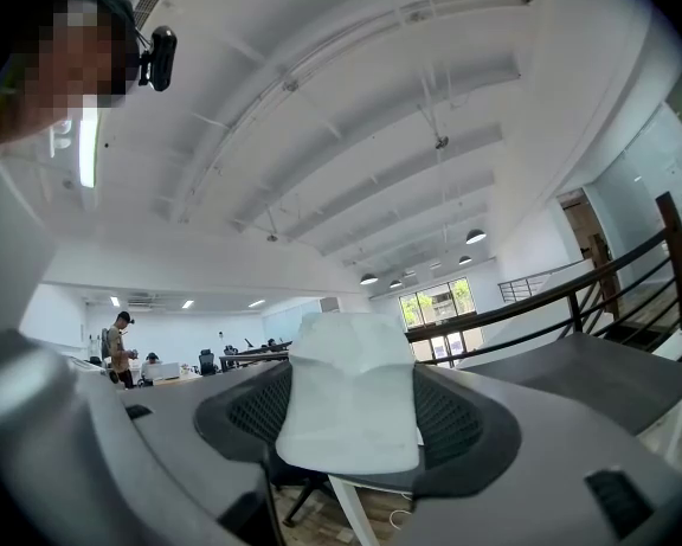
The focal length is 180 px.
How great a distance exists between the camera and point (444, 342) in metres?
7.682

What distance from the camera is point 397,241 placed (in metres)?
6.075

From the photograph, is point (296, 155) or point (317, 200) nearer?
point (296, 155)

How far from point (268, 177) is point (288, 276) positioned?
2745 millimetres

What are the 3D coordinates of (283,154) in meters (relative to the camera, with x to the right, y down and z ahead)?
(-0.935, -1.881, 2.536)

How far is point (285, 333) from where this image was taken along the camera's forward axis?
639.5cm

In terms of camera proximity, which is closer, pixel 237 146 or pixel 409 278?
pixel 237 146

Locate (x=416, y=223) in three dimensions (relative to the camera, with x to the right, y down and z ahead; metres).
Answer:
(2.341, -1.584, 5.247)

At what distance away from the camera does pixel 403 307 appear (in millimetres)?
7437

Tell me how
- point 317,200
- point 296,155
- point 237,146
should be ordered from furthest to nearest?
point 317,200 → point 296,155 → point 237,146

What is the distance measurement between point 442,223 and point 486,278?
10.884ft

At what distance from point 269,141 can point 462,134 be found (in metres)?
3.353

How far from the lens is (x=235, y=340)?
646.5 cm

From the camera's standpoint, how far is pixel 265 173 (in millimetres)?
2788

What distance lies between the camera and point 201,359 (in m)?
4.445

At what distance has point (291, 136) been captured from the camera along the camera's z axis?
2271 millimetres

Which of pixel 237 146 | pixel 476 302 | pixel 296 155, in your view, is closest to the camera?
pixel 237 146

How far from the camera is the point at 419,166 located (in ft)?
10.412

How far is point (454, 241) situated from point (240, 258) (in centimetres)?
731.8

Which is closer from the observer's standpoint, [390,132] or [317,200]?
[390,132]

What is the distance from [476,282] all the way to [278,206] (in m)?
7.622

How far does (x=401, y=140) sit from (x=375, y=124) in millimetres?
754

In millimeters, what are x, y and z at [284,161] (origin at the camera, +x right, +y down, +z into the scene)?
(-947, -1835, 2668)
